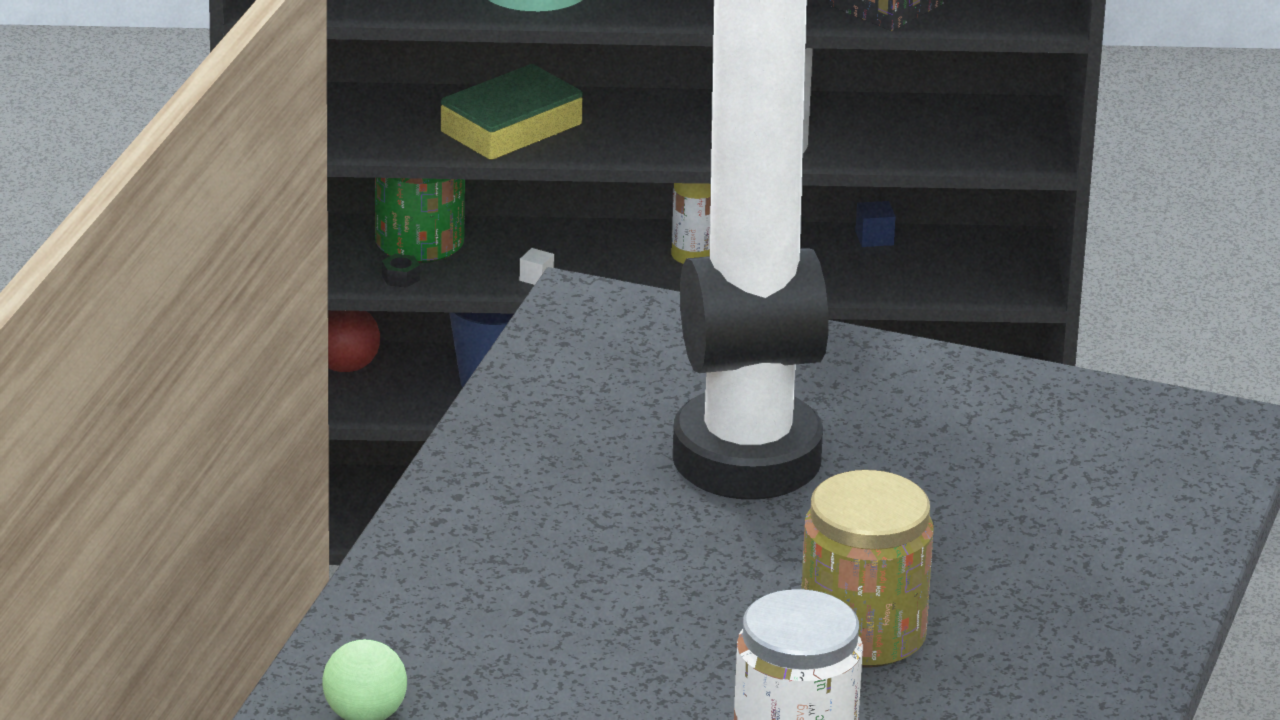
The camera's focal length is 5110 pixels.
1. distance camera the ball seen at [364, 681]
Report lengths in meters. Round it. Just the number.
3.4
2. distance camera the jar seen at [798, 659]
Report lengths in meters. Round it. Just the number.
3.3
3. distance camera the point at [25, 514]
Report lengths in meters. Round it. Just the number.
3.5
